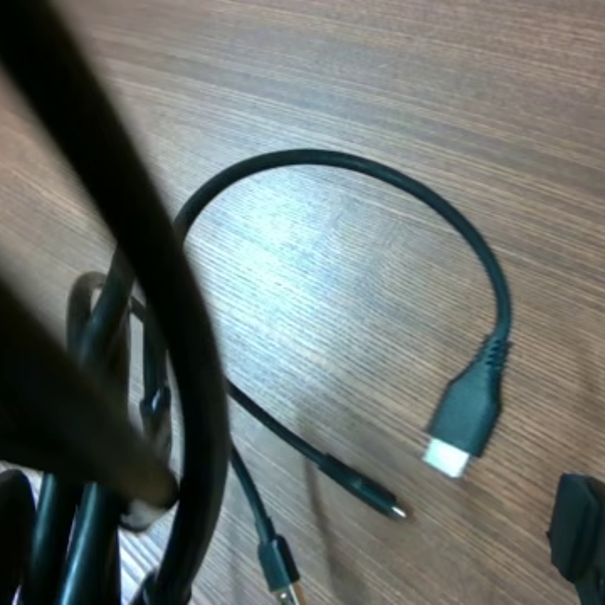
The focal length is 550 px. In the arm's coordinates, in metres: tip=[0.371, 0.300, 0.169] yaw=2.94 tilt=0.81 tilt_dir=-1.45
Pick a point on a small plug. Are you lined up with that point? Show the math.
Small plug: pixel (365, 488)
Spot straight below the gripper: (425, 492)
Error right in the image: about -0.028 m
Error up in the image: about 0.001 m
Image right, in the arm's axes = (cos(yaw), sin(yaw)) = (cos(2.94), sin(2.94)) = (-0.980, 0.200)
Image up, in the arm's axes = (-sin(yaw), cos(yaw)) = (-0.200, -0.980)
Move = error right * image right + error up * image up = -0.028 * (-0.980, 0.200) + 0.001 * (-0.200, -0.980) = (0.027, -0.007) m
New position = tip + move = (0.371, 0.300) + (0.027, -0.007) = (0.398, 0.293) m
Distance to move = sqrt(0.027^2 + (-0.007)^2) = 0.028 m
Lined up (within 0.02 m)? 0.028 >= 0.02, so no
